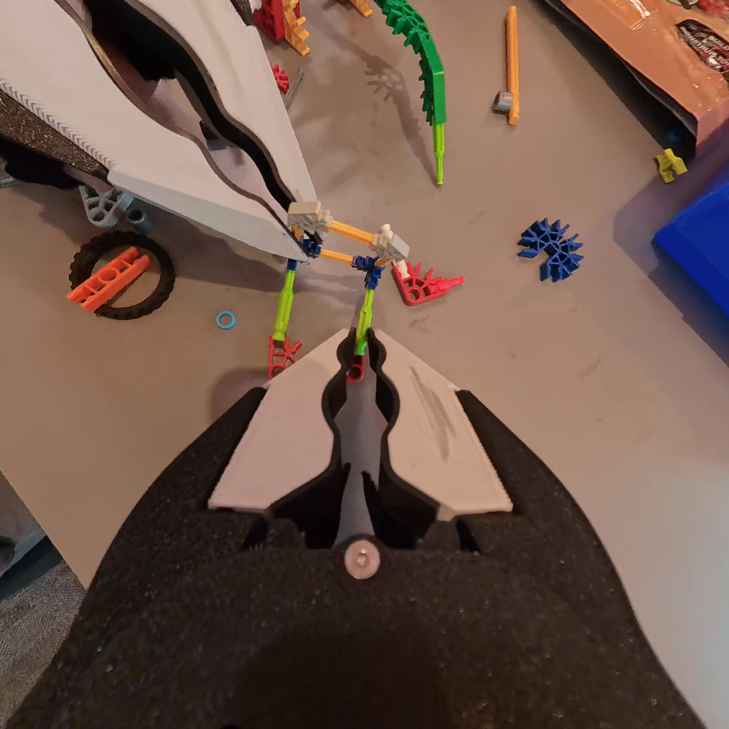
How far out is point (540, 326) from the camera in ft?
0.585

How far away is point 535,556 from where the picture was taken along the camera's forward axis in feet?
0.183

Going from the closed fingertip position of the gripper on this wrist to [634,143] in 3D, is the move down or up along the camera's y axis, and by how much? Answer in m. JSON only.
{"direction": "up", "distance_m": 0.134}

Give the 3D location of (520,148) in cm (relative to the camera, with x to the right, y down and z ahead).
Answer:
(9.9, -13.8, 19.5)

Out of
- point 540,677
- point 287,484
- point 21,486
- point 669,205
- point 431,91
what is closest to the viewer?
point 540,677

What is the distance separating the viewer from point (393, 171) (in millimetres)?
183

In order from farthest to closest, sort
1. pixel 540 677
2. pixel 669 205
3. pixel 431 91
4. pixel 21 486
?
pixel 669 205 > pixel 431 91 > pixel 21 486 > pixel 540 677

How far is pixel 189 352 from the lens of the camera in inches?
6.07

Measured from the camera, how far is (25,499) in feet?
0.447

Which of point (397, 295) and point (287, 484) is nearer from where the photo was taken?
point (287, 484)

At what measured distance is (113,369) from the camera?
0.149 metres

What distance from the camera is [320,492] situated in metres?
0.069

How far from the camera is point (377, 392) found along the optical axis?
0.113m

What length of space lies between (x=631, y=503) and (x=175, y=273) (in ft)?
0.901

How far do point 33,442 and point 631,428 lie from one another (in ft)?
1.003

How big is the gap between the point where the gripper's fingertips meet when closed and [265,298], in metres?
0.058

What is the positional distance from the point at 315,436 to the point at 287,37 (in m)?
0.243

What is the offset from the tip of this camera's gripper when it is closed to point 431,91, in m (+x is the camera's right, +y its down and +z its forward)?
(0.035, -0.128, 0.007)

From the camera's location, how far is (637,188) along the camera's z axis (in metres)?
0.200

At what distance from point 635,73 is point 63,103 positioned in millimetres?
304

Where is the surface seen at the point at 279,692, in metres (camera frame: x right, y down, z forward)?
(-0.011, 0.041, 0.038)

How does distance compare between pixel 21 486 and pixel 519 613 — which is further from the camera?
pixel 21 486

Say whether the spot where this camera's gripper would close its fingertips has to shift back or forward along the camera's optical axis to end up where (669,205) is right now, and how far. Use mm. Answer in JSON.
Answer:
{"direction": "forward", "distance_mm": 49}

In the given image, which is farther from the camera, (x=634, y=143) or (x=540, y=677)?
(x=634, y=143)

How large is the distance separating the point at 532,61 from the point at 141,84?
239 mm

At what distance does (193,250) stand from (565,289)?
21.3 centimetres

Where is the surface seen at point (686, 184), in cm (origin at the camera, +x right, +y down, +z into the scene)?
(21.6, -12.1, 20.5)
